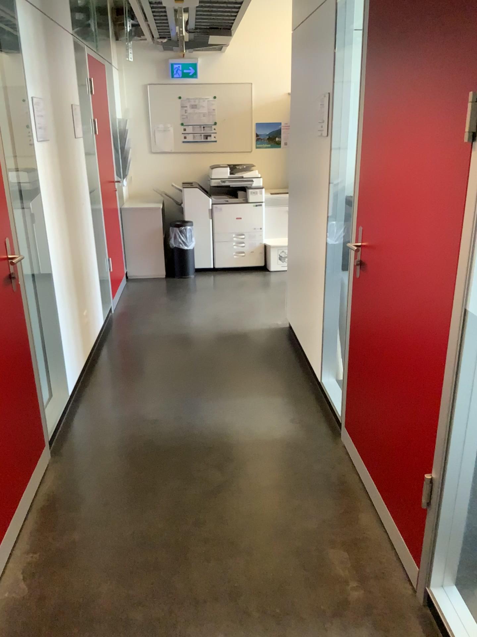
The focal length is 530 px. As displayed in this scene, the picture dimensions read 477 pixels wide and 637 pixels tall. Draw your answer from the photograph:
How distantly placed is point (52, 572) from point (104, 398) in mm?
1342

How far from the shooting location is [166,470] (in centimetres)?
254

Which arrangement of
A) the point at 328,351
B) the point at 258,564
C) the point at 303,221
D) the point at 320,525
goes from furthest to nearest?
the point at 303,221 > the point at 328,351 > the point at 320,525 > the point at 258,564

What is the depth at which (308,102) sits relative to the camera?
3002mm

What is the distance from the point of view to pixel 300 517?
7.27ft

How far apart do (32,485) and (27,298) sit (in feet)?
2.62

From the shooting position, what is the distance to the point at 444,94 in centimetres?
148

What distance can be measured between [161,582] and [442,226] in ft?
5.08

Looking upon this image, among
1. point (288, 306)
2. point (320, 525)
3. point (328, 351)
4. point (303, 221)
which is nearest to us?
point (320, 525)

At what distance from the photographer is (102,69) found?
4379 millimetres

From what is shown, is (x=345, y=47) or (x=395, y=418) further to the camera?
(x=345, y=47)

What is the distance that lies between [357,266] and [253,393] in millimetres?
1188

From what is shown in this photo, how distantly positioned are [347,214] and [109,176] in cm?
266

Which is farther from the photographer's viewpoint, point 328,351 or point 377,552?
point 328,351

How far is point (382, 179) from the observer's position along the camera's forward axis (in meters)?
2.02

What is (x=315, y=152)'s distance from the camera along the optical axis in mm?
2971

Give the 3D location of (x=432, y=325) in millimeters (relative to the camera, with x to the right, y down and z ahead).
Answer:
(602, 45, 1640)

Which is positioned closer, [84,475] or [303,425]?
[84,475]

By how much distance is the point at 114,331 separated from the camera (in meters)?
4.25

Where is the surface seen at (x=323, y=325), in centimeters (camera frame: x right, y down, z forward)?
(50, 8, 309)

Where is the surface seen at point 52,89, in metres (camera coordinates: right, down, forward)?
(-1.02, -1.22, 2.92)

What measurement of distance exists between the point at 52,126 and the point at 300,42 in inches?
57.5

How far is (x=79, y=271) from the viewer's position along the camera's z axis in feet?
11.2
